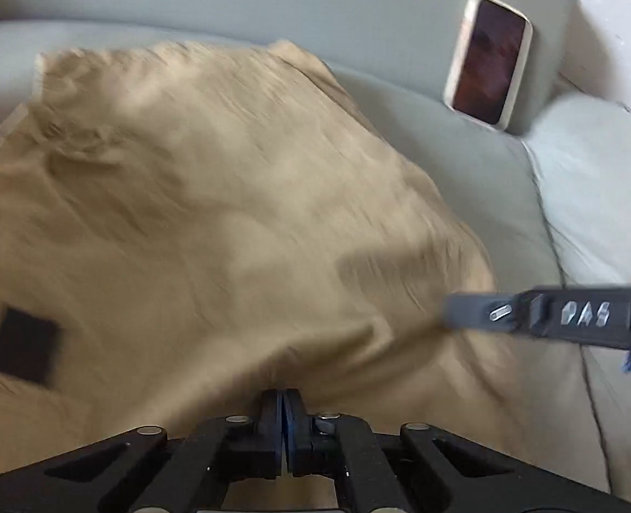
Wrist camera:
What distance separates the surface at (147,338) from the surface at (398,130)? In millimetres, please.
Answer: roughly 295 mm
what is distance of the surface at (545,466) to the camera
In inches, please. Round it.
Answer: Maybe 8 in.
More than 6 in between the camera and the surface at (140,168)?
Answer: yes
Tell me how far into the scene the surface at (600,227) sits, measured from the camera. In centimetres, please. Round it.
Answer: 35 cm, roughly.
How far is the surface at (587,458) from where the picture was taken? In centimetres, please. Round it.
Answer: The depth is 21 cm.
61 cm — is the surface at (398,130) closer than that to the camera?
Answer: yes
